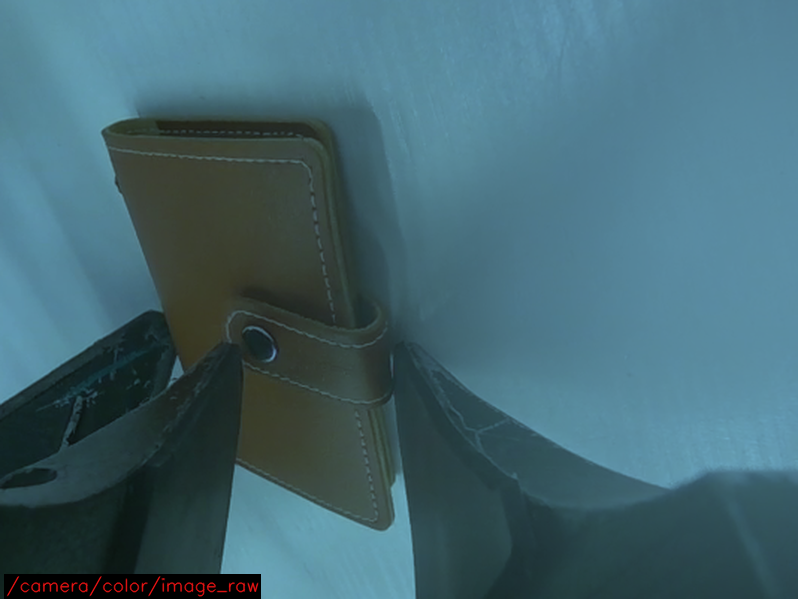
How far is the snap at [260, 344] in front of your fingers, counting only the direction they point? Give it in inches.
0.3 inches.
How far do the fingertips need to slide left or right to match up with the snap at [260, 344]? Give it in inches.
Left 0.5 inches.
